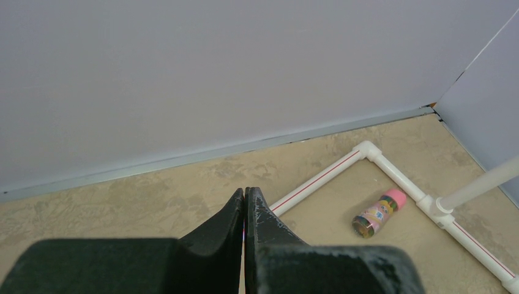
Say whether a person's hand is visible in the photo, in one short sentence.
No, there's no hand in view.
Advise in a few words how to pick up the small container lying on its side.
Grip gently across its middle.
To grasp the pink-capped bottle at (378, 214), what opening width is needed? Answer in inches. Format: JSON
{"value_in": 1.4}
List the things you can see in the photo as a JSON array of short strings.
["black gripper", "white pipes with elbow and tee fittings", "small container with a pink cap", "tan floor", "pale grey walls"]
